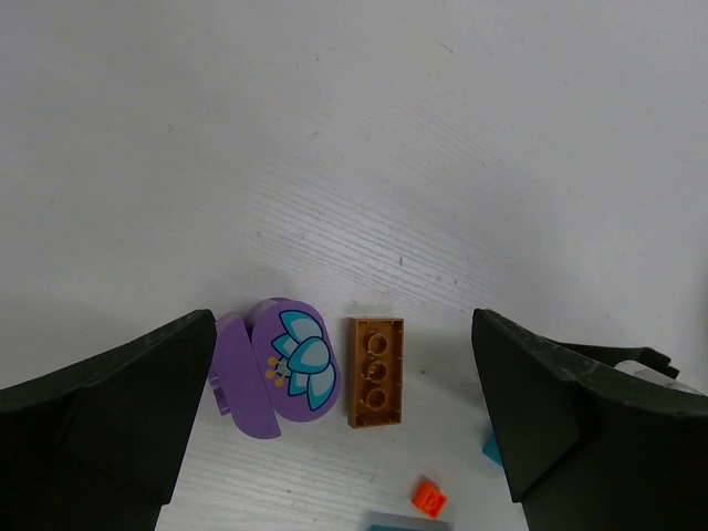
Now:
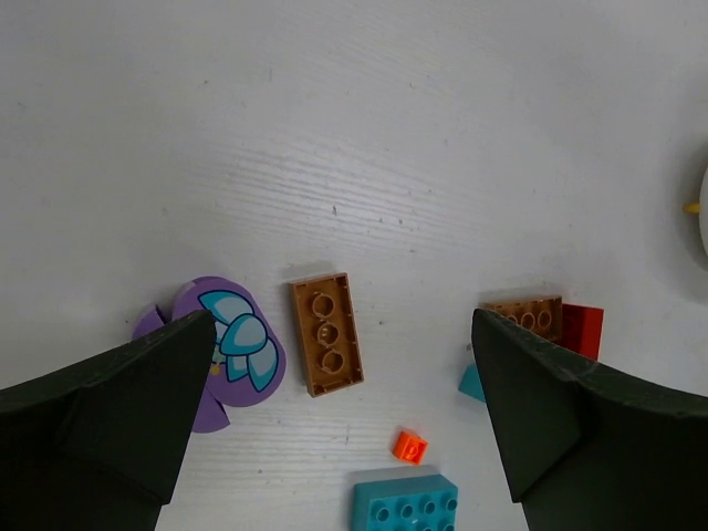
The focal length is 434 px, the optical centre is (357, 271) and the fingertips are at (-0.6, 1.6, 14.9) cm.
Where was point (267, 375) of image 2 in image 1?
[322, 397]
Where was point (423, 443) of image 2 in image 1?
[443, 497]
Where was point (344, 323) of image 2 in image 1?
[392, 365]
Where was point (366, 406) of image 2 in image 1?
[396, 449]
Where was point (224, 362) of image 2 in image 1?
[288, 376]
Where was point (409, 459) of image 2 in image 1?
[427, 511]
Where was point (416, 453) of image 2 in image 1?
[435, 505]
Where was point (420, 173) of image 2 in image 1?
[480, 242]
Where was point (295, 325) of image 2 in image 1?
[349, 358]
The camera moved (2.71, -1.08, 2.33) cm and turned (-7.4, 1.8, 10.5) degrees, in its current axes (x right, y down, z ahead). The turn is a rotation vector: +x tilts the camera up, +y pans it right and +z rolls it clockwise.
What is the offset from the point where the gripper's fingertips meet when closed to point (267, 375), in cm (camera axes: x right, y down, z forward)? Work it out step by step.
Same point in image 1: (322, 397)
Lens distortion: small
Without the rotation = (322, 397) rotated by (7.4, -1.8, -10.5) degrees = (327, 344)
Parallax in x = 327 - 267 = 60 px
Pixels from centre = 327 - 357 = -30 px
Depth = (focal length · move right - pixels from centre · move ahead) / parallax = (434 · 2.71 - (-30) · 2.33) / 60 = (1176.14 - (-69.9)) / 60 = 1246.04 / 60 = 20.8 cm
Right of the camera = (x - centre x) · depth / focal length = (267 - 357) · 20.8 / 434 = -4.3 cm
Down from the camera = (y - centre y) · depth / focal length = (375 - 271) · 20.8 / 434 = 5.0 cm
From the fingertips = (right, down, depth) - fingertips = (-4.3, 5.0, 20.8) - (-0.6, 1.6, 14.9) = (-3.7, 3.4, 5.9) cm
Between the fingers? no
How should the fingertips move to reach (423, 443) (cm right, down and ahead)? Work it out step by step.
Same point in image 1: (443, 497)
Lens distortion: small
Without the rotation = (443, 497) rotated by (7.4, -1.8, -10.5) degrees = (457, 412)
Parallax in x = 457 - 423 = 34 px
Pixels from centre = 457 - 357 = 100 px
Depth = (focal length · move right - pixels from centre · move ahead) / parallax = (434 · 2.71 - 100 · 2.33) / 34 = (1176.14 - 233) / 34 = 943.14 / 34 = 27.7 cm
Right of the camera = (x - centre x) · depth / focal length = (423 - 357) · 27.7 / 434 = 4.2 cm
Down from the camera = (y - centre y) · depth / focal length = (443 - 271) · 27.7 / 434 = 11.0 cm
From the fingertips = (right, down, depth) - fingertips = (4.2, 11.0, 27.7) - (-0.6, 1.6, 14.9) = (4.8, 9.4, 12.8) cm
Between the fingers? no
